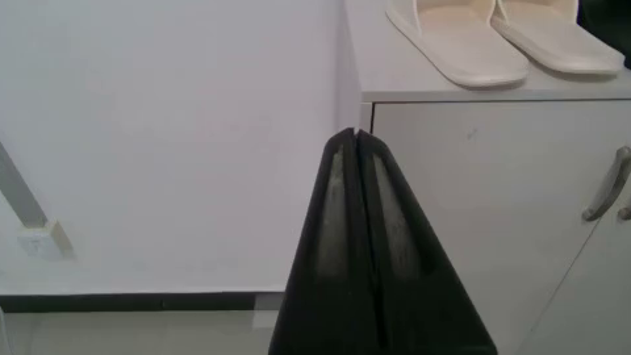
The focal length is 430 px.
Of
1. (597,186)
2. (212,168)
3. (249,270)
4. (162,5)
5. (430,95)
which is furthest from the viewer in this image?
(249,270)

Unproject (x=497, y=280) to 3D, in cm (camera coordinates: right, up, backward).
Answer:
(19.4, -11.0, -45.6)

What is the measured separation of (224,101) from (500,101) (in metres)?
0.387

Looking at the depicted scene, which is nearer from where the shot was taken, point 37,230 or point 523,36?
point 523,36

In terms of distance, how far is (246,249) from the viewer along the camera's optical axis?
0.786 meters

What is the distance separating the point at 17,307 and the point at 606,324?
3.384 feet

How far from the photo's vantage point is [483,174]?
0.347m

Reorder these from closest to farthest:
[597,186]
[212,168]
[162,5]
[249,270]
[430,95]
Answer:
[430,95], [597,186], [162,5], [212,168], [249,270]

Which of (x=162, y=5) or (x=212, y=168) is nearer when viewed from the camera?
(x=162, y=5)

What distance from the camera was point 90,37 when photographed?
1.709ft

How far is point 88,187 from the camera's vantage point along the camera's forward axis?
676 millimetres

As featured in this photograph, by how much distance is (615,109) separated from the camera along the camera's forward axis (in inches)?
12.38

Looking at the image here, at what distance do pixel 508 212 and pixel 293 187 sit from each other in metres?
0.368

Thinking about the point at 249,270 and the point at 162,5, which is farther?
the point at 249,270

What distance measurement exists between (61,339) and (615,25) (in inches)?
40.14

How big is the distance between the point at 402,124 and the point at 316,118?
1.001 feet

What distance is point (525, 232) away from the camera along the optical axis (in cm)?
40.3

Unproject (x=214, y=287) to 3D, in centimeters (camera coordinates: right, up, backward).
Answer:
(-20.2, -21.8, -85.6)

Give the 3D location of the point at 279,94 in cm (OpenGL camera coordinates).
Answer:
(-5.0, 11.4, -57.7)

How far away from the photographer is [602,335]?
554 millimetres

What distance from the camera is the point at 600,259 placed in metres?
0.440

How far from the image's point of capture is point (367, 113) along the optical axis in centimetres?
29.8

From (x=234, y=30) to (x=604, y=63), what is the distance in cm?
39.5
